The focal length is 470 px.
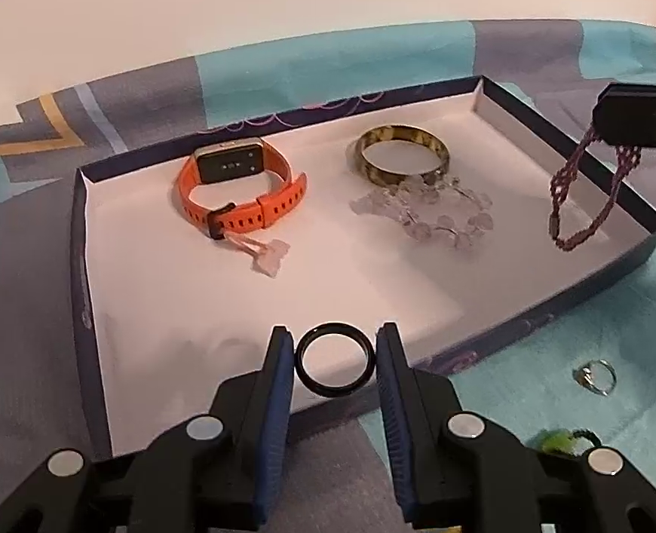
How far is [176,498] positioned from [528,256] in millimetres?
224

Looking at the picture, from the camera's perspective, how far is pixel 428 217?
257mm

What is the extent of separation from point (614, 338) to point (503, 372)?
6.8 cm

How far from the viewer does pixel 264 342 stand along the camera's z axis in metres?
0.204

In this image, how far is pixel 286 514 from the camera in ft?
0.511

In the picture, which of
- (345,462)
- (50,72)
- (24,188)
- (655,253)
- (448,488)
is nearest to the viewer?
(448,488)

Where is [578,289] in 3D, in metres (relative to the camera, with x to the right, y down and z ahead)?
(0.117, 0.013, 0.194)

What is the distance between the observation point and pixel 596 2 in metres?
0.423

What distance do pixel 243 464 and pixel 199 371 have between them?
12.4 centimetres

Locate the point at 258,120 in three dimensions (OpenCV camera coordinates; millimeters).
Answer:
(-44, -90, 277)

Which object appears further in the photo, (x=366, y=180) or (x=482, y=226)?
(x=366, y=180)

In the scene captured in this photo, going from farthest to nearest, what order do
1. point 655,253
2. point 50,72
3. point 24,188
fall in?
point 24,188 → point 50,72 → point 655,253

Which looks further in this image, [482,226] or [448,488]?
[482,226]

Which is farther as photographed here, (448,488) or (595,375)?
(595,375)

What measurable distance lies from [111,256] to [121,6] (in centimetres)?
18.5

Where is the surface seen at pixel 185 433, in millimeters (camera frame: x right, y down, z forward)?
(-26, 32, 80)

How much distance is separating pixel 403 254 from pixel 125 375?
0.491 feet

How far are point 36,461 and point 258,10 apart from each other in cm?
32.9

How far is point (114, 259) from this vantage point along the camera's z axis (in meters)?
0.234

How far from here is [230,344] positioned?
0.203 metres

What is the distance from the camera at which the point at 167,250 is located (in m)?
0.239

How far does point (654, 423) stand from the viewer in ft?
0.554

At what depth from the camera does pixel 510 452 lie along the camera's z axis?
0.235ft
